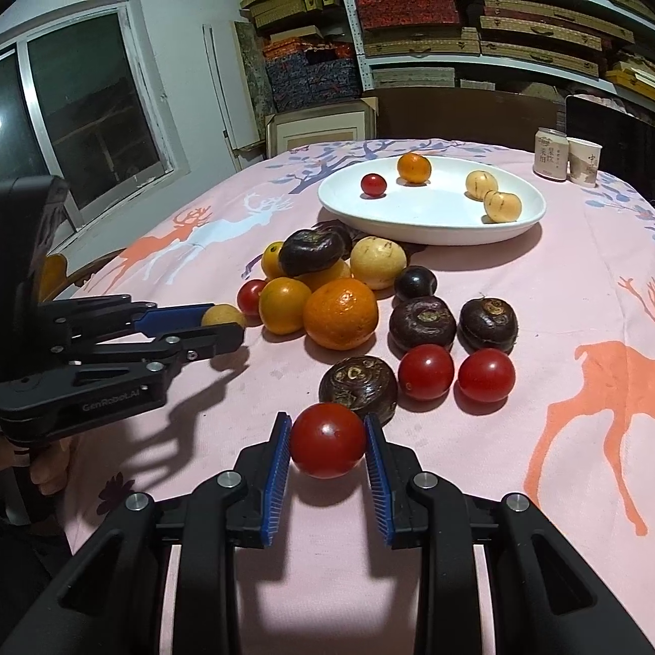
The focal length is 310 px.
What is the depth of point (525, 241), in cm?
25.0
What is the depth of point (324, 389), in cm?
15.7
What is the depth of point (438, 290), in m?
0.224
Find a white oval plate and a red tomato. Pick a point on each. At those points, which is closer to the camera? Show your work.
White oval plate: at (434, 212), depth ≈ 30.3 cm
Red tomato: at (327, 435), depth ≈ 10.9 cm
Comparison: 10.9 < 30.3
Closer: red tomato
